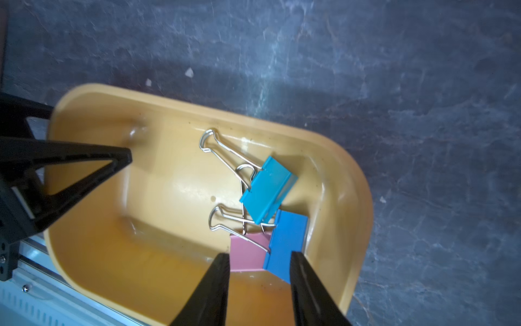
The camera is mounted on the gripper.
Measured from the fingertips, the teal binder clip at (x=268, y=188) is 7.9 centimeters away.
